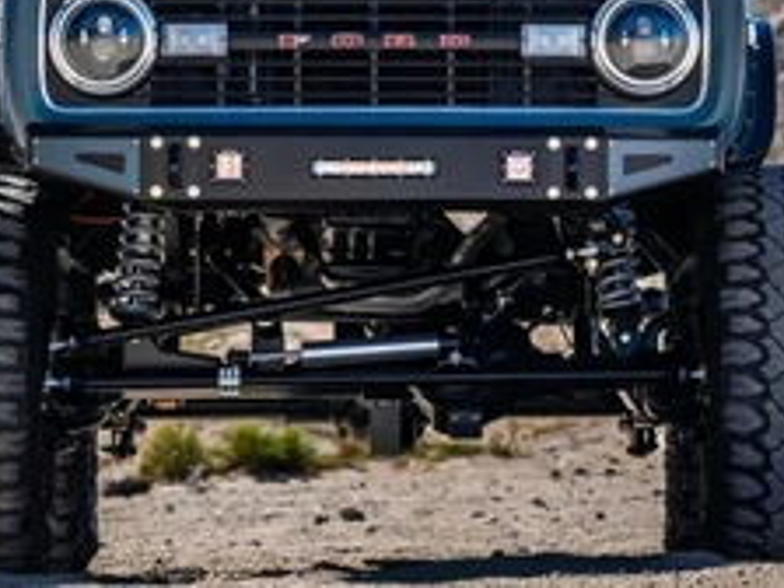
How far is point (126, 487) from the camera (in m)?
21.84
